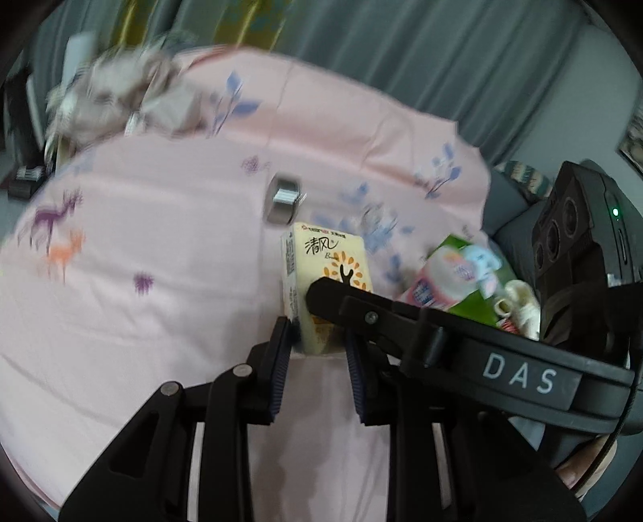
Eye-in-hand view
What's the z-distance of the pink bedsheet near column 141, row 329 from the camera?
Answer:
17.6 cm
How much larger is the depth of point column 298, row 114 than that of point column 164, row 193?
Answer:
20.8 cm
What distance is the cream tissue pack near column 322, row 261 from the camera at?
Answer:
13.1 cm
Is point column 380, row 420 nearer the camera than point column 133, row 294, or is it the reverse?
Answer:
point column 380, row 420
Determine the distance from the pink bedsheet near column 141, row 329 to point column 133, row 294.
Answer:
4.0 cm
If you measured straight from the cream tissue pack near column 322, row 261 to point column 181, row 166 with a ruler, what would you get?
Answer:
34.7 cm
Of point column 181, row 166 and point column 191, row 346, which is a longer way from the camera?
Answer:
point column 181, row 166
